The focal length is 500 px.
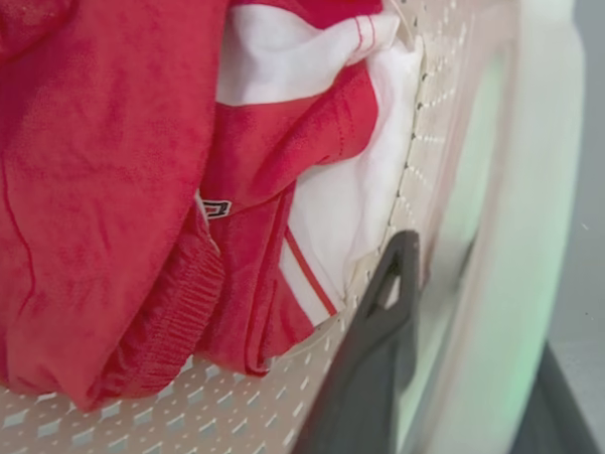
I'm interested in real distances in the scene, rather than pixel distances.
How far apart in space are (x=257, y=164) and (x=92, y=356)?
9.0cm

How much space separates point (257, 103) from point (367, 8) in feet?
0.20

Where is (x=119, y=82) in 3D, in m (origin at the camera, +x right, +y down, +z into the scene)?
(-0.064, -0.052, 0.198)

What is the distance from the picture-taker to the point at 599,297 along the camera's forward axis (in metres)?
0.22

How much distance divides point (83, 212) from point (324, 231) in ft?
0.29

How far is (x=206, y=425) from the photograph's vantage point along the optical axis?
0.21 m

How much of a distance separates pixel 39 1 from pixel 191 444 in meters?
0.17

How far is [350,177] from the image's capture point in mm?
222

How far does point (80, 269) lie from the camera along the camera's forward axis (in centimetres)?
20.1

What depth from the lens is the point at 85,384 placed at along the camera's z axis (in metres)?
0.20

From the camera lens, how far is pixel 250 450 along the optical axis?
0.20 meters

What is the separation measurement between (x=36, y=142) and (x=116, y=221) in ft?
0.13

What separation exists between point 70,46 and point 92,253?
7.3 centimetres

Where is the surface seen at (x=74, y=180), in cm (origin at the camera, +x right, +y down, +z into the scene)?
(-7.9, -1.7, 20.2)

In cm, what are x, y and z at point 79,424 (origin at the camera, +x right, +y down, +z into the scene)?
(-8.1, 7.3, 21.0)

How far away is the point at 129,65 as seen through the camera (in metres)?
0.20

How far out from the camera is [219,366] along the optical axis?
227 millimetres

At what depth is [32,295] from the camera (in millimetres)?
206
